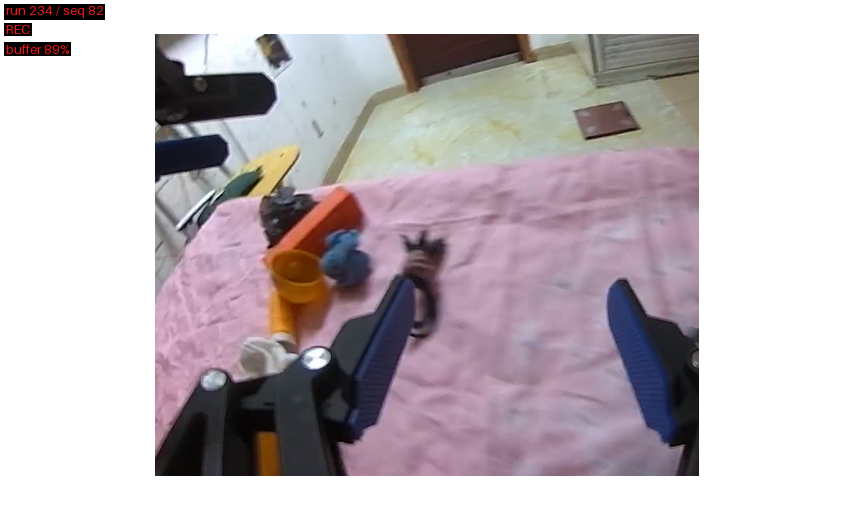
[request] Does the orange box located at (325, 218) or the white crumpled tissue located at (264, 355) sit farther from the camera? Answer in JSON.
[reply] {"value": "orange box"}
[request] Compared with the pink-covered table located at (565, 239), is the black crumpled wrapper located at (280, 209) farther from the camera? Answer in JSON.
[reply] {"value": true}
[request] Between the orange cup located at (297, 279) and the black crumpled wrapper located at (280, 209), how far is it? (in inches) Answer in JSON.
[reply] {"value_in": 3.0}
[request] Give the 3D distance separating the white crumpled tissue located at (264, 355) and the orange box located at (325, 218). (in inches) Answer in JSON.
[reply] {"value_in": 4.7}
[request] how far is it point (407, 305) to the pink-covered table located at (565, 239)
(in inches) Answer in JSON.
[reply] {"value_in": 5.3}
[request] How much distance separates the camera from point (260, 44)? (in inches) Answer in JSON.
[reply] {"value_in": 57.7}
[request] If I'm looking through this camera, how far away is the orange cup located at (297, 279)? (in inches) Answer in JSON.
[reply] {"value_in": 10.7}
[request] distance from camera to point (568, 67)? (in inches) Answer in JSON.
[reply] {"value_in": 77.6}
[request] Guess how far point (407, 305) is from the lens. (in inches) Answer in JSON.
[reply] {"value_in": 4.4}
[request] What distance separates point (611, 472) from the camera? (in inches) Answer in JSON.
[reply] {"value_in": 4.9}
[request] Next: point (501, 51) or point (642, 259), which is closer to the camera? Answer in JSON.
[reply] {"value": "point (642, 259)"}
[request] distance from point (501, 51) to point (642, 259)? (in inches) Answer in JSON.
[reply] {"value_in": 98.7}
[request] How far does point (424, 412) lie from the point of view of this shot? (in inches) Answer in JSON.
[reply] {"value_in": 7.2}
